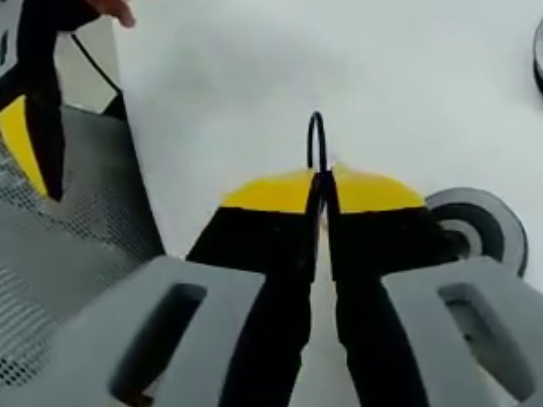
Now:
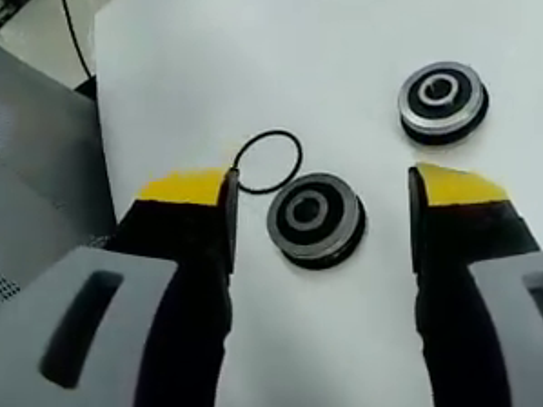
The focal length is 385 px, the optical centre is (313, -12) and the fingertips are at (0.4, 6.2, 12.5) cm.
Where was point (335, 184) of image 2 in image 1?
[482, 202]
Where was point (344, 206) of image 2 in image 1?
[499, 226]
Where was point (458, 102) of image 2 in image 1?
out of view
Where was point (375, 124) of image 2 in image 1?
[505, 95]
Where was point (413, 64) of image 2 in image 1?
[534, 6]
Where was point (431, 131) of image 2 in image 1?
out of view
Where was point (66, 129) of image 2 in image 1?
[96, 159]
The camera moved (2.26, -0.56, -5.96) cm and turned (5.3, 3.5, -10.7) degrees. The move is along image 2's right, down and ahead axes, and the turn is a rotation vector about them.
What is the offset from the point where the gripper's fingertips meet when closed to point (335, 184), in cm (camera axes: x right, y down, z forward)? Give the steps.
Same point in image 1: (482, 202)
Lens distortion: too large to triangulate
Depth ≈ 15.1 cm
Right of the camera ≈ 0.9 cm
Down from the camera ≈ 8.5 cm
From the fingertips = (right, down, depth) − fingertips = (0.9, 8.5, 15.1) − (0.4, 6.2, 12.5) = (0.5, 2.3, 2.6) cm
Would closing now pinch that exact spot? no
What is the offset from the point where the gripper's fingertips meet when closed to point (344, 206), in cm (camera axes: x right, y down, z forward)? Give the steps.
Same point in image 1: (499, 226)
Lens distortion: too large to triangulate
Depth ≈ 14.0 cm
Right of the camera ≈ 1.3 cm
Down from the camera ≈ 9.0 cm
From the fingertips = (right, down, depth) − fingertips = (1.3, 9.0, 14.0) − (0.4, 6.2, 12.5) = (0.9, 2.8, 1.5) cm
Would closing now pinch that exact spot? no
